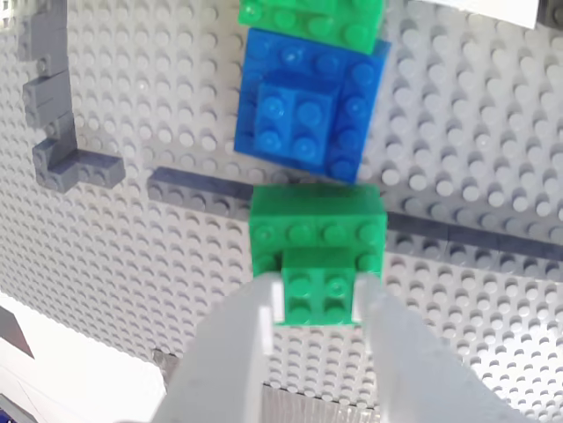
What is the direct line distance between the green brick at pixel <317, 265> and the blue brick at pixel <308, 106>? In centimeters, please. ~3.8 cm
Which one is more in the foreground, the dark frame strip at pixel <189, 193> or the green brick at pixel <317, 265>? Closer: the green brick
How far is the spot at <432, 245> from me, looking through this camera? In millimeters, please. Roughly 135 mm from the viewpoint.
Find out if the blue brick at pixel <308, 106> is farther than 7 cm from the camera Yes.
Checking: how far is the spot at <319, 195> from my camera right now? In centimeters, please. Close to 13.1 cm.
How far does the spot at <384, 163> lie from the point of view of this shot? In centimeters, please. 13.8 cm, roughly.
